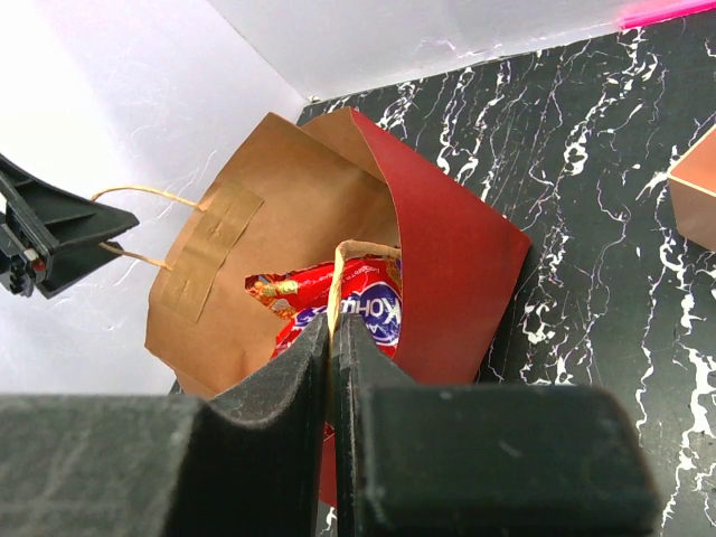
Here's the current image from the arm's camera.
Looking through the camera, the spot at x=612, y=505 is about 1.1 inches away.
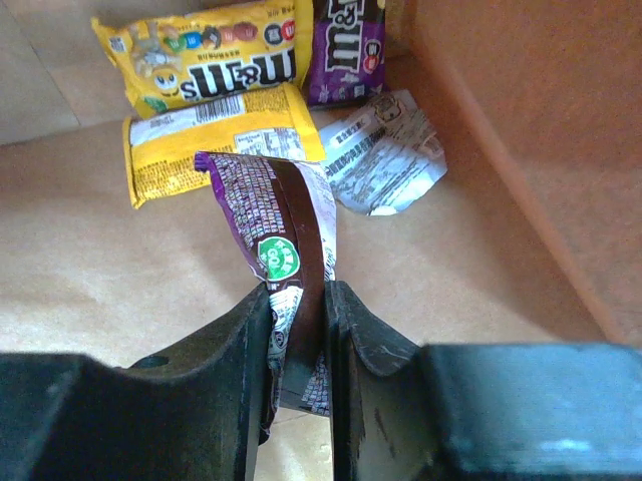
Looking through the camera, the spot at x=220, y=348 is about 3.2 inches away.
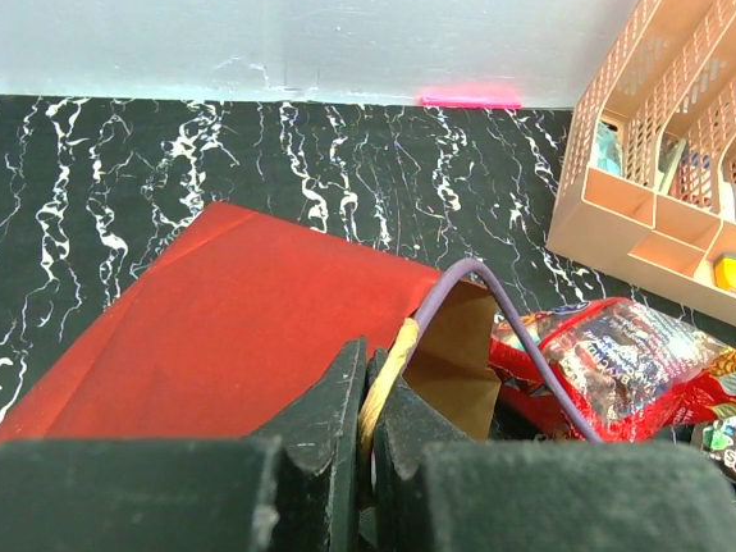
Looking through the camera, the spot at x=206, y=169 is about 23.3 inches away.
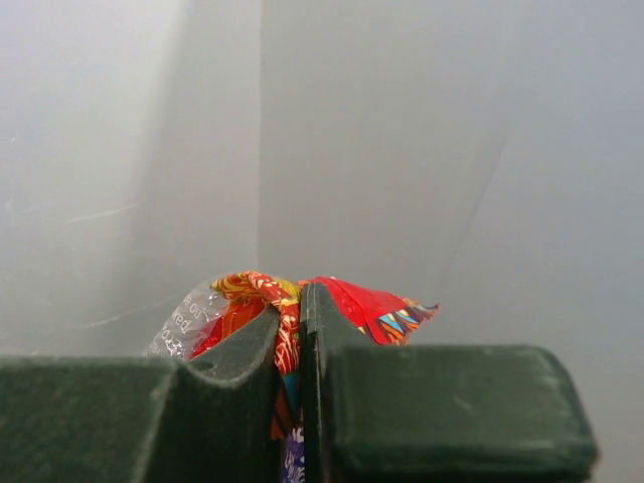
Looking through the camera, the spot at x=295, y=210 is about 30.8 inches away.
